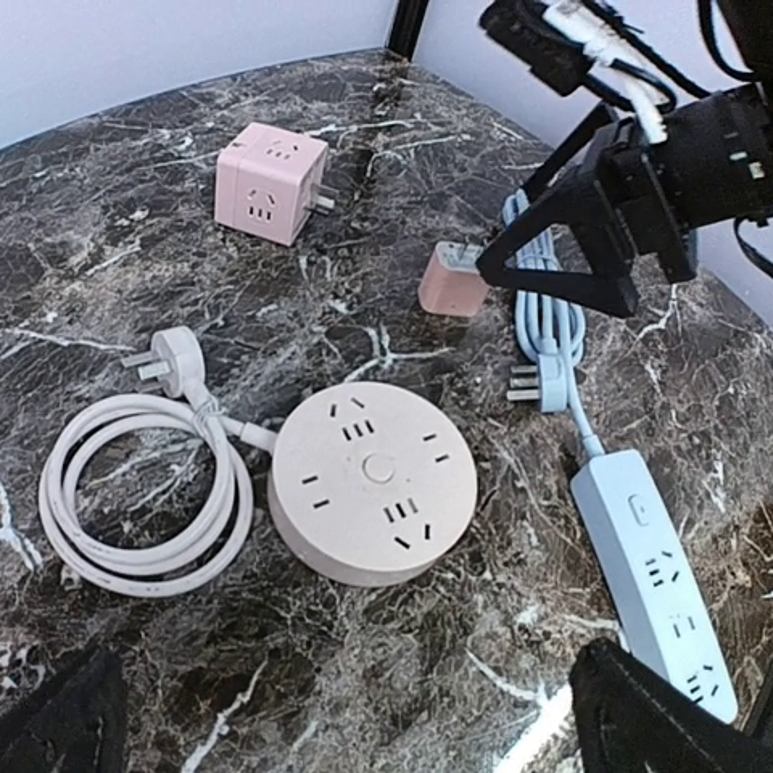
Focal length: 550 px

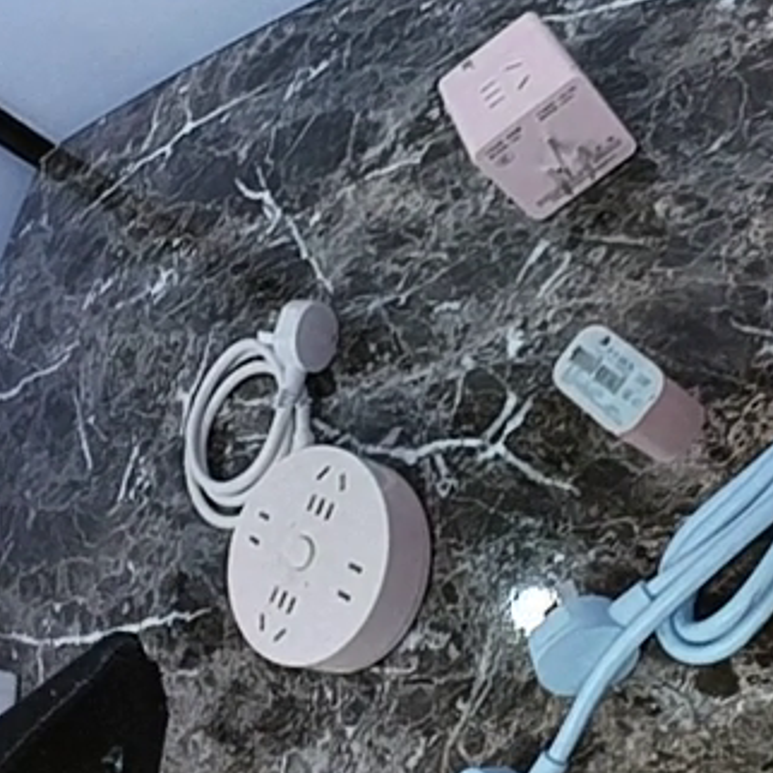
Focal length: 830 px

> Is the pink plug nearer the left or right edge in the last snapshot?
right
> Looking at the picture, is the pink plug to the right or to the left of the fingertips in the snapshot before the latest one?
left
